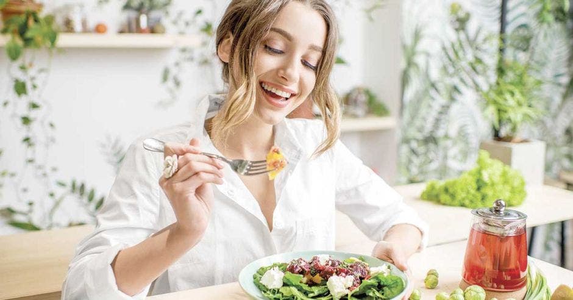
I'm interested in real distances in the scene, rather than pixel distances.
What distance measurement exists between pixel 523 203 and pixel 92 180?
2.69 metres

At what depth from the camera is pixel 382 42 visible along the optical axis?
4434mm

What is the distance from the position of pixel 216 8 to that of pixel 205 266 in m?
2.77

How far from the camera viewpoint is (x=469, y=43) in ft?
13.2

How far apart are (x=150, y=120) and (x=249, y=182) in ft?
8.04

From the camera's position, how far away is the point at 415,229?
1656 millimetres

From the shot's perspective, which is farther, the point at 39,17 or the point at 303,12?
the point at 39,17

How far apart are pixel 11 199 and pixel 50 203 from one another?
0.76 ft

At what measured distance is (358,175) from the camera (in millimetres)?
1794

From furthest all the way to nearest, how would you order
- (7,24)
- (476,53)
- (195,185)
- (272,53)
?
(476,53)
(7,24)
(272,53)
(195,185)

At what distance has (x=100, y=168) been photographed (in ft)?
12.6

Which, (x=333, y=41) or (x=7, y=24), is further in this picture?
(x=7, y=24)

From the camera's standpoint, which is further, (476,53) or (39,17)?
(476,53)

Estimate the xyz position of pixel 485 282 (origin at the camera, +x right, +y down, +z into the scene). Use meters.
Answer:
(0.45, 0.30, 1.29)

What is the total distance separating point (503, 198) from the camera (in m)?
2.30

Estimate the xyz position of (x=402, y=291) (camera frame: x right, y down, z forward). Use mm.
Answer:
(233, 284, 1156)

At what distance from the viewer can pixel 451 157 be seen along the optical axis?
14.2 ft

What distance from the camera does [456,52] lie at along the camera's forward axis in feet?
12.8

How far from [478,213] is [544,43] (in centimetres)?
292

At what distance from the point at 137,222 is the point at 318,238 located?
56cm

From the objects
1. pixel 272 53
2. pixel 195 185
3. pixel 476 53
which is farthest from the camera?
pixel 476 53

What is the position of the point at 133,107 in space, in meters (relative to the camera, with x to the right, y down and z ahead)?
(-1.03, -0.29, 3.86)

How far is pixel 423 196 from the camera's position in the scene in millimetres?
2529
